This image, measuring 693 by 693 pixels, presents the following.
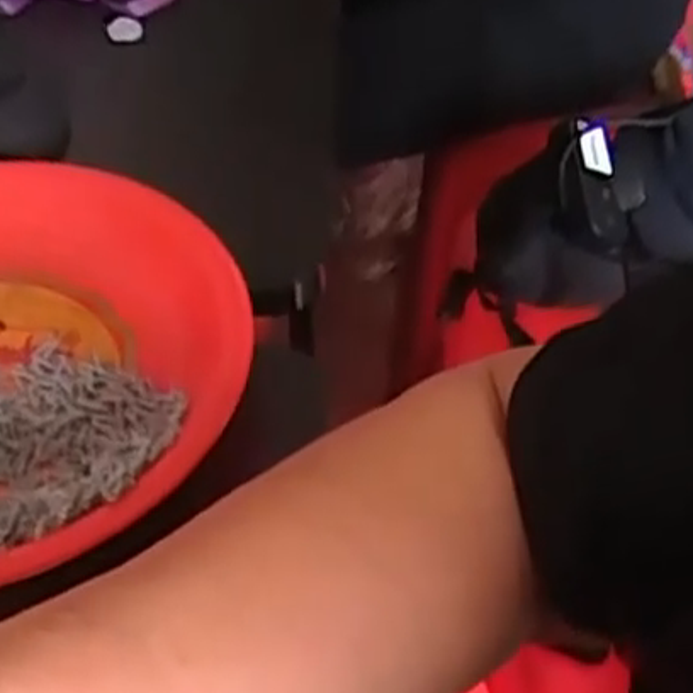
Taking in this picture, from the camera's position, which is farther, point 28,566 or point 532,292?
point 532,292

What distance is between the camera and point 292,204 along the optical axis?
1229mm

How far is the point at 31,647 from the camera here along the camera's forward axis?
24.2 centimetres

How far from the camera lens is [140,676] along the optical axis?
25.2 cm

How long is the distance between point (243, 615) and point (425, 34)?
83.8 cm

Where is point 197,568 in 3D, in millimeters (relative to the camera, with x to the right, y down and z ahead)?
(-39, 58, 290)

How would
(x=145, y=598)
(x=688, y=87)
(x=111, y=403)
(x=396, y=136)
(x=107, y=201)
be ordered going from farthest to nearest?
1. (x=688, y=87)
2. (x=396, y=136)
3. (x=107, y=201)
4. (x=111, y=403)
5. (x=145, y=598)

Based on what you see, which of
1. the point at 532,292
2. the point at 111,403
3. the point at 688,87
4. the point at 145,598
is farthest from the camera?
the point at 688,87

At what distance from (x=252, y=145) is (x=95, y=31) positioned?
1.158 feet

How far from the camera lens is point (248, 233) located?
4.113ft

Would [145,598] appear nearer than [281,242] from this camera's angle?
Yes

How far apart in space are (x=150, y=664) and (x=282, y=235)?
1042 mm

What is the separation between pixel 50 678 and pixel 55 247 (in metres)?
0.29

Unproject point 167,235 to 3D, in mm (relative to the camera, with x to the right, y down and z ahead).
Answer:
(-75, -46, 474)

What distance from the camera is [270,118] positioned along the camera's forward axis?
1042 mm

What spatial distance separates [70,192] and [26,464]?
14.4cm

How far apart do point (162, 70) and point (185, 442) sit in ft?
1.99

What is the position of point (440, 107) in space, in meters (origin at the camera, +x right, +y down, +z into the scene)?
(0.091, -0.235, 1.174)

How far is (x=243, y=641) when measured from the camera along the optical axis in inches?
10.79

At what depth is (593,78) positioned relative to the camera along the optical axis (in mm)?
1283

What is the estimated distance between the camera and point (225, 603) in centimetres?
28.0

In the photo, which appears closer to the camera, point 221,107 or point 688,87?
point 221,107

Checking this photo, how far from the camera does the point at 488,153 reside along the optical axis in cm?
125.6
